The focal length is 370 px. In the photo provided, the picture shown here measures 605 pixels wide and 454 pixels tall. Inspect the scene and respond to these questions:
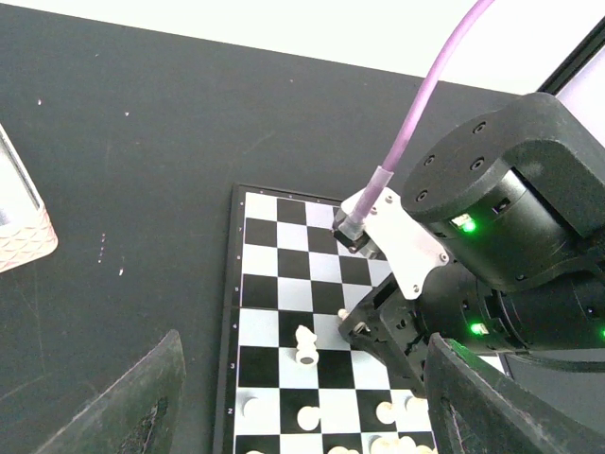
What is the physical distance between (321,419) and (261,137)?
1.069 feet

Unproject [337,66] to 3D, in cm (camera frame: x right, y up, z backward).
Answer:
(5.8, 27.9, -63.2)

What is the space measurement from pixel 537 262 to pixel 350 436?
0.652 feet

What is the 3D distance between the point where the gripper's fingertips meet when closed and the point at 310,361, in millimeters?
215

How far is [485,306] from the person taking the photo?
0.20 m

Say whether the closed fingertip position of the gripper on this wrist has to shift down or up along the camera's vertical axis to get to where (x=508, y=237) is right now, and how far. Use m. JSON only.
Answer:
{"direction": "up", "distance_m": 0.030}

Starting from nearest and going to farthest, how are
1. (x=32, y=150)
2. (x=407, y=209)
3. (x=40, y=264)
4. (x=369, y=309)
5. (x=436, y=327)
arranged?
(x=407, y=209) → (x=436, y=327) → (x=369, y=309) → (x=40, y=264) → (x=32, y=150)

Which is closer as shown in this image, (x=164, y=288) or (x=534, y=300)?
(x=534, y=300)

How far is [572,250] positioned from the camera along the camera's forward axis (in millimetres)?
148

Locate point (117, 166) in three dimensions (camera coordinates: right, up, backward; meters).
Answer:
(-0.189, 0.064, -0.374)

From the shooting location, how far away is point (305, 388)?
0.942 feet

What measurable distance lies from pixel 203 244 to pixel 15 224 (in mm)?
144

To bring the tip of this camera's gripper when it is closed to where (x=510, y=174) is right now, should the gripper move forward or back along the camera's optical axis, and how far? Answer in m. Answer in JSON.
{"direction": "forward", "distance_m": 0.040}

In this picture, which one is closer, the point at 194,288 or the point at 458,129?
the point at 458,129

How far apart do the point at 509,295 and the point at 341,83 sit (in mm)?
499

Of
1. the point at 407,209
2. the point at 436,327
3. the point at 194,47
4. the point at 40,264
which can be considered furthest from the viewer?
the point at 194,47

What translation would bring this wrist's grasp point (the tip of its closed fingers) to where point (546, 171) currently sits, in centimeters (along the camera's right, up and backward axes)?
(8.6, 5.4, -3.5)

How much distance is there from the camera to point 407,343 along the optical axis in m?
0.23

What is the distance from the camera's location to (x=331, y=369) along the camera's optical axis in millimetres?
302

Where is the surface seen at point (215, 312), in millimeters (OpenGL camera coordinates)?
(-76, -71, -317)

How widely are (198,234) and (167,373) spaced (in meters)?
0.28

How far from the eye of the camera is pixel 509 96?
0.78 m

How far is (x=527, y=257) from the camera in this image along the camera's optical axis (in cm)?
14.9

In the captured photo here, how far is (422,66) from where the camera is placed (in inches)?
28.68

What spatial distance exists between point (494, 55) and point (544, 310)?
29.47 inches

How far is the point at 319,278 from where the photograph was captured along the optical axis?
0.35 meters

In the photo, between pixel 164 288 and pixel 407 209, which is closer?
pixel 407 209
